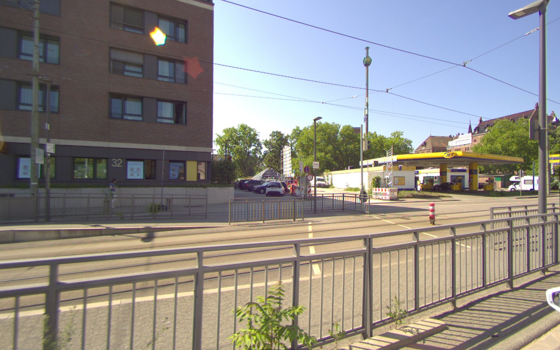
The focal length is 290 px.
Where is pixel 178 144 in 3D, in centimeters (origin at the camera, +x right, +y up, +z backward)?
(-748, 228, -2081)

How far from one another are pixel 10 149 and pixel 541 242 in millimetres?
23452

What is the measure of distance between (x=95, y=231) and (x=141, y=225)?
1.22 meters

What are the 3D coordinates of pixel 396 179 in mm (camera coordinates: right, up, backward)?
(16914, -295, -42394)

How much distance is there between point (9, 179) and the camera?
54.6 ft

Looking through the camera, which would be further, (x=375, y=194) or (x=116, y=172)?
(x=375, y=194)

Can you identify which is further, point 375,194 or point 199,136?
point 375,194

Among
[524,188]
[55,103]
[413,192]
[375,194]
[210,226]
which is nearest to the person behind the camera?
[210,226]

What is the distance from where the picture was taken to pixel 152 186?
62.3 ft

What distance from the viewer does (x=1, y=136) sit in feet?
53.8

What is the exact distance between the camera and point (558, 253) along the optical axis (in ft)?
17.1

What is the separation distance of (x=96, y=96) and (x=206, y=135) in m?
7.36

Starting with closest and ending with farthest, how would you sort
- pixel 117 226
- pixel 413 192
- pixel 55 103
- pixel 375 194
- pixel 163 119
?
1. pixel 117 226
2. pixel 55 103
3. pixel 163 119
4. pixel 375 194
5. pixel 413 192

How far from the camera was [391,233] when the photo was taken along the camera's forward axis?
8631 mm

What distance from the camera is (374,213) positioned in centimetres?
1373

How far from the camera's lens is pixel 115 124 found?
749 inches

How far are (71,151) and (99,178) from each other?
7.38 feet

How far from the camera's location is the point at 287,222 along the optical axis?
10997 mm

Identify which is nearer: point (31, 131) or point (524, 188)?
point (31, 131)

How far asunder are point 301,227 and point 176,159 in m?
14.3

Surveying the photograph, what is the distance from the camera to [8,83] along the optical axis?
16682 mm

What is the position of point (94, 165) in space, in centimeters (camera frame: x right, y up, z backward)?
(-1223, 71, -1878)

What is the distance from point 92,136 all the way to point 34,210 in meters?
10.4
